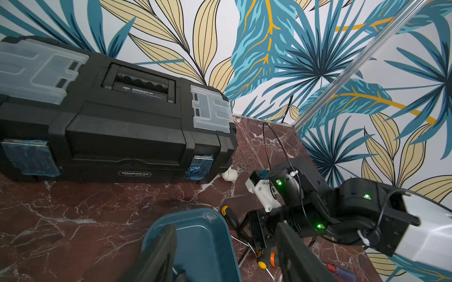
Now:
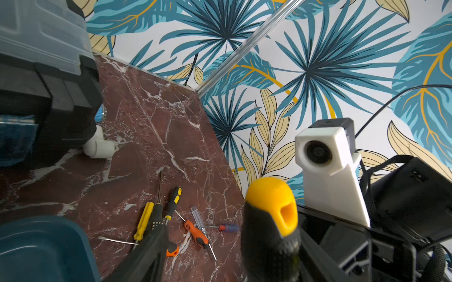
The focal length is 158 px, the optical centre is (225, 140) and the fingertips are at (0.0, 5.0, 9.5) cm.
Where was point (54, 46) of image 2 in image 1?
[221, 121]
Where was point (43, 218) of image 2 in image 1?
[210, 209]
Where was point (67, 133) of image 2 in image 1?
[222, 164]
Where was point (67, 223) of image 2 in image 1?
[220, 216]
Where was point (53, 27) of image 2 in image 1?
[219, 111]
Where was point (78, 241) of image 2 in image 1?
[224, 229]
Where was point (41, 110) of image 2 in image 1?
[216, 152]
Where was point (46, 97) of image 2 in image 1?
[219, 146]
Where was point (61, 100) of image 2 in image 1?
[223, 147]
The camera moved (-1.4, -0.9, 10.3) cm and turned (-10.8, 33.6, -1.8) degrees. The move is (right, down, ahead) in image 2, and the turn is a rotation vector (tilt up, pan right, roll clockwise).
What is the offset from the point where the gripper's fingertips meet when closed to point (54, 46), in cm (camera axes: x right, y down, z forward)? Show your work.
Same point in image 1: (221, 121)
Lens distortion: small
Corrected for the turn = (221, 121) rotated by (10.8, -33.6, 1.8) degrees = (112, 79)
Parallax in x = 112 - 54 = 58 px
Pixels from centre = 112 - 225 = -113 px
Depth = (focal length * move right - pixels from centre * move ahead) / parallax = (158 * (-1.4) - (-113) * 10.3) / 58 = (-221.2 - (-1163.9)) / 58 = 942.7 / 58 = 16.3 cm
Right of the camera ≈ -17.6 cm
Down from the camera ≈ -9.1 cm
Offset = (right, down, depth) - fingertips = (-17.6, -9.1, 16.3) - (0.0, 5.0, 9.5) = (-17.6, -14.1, 6.8) cm
Between the fingers? no
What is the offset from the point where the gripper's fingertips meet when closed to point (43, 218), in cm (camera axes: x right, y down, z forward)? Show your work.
Same point in image 1: (210, 209)
Lens distortion: small
Corrected for the turn = (210, 209) rotated by (10.8, -33.6, 1.8) degrees = (100, 186)
Parallax in x = 100 - 43 = 57 px
Pixels from centre = 100 - 225 = -125 px
Depth = (focal length * move right - pixels from centre * move ahead) / parallax = (158 * (-1.4) - (-125) * 10.3) / 57 = (-221.2 - (-1287.5)) / 57 = 1066.3 / 57 = 18.7 cm
Right of the camera ≈ -21.6 cm
Down from the camera ≈ 8.7 cm
Offset = (right, down, depth) - fingertips = (-21.6, 8.7, 18.7) - (0.0, 5.0, 9.5) = (-21.6, 3.7, 9.2) cm
Between the fingers? no
